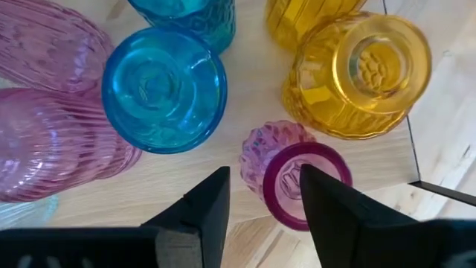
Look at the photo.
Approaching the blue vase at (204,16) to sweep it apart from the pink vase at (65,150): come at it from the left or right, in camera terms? left
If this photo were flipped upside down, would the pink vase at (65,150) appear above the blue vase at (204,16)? yes
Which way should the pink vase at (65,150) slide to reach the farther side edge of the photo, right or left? right
